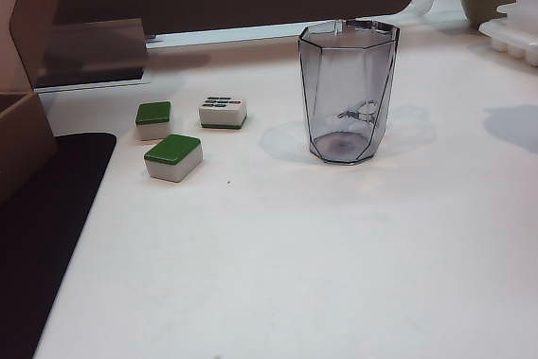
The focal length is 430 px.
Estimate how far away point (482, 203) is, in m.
0.33
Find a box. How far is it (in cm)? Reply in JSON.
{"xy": [8, 141], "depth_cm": 35.3}
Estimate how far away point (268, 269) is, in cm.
28.4
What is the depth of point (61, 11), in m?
0.63
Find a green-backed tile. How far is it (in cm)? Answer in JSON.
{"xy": [152, 113], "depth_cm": 44.0}
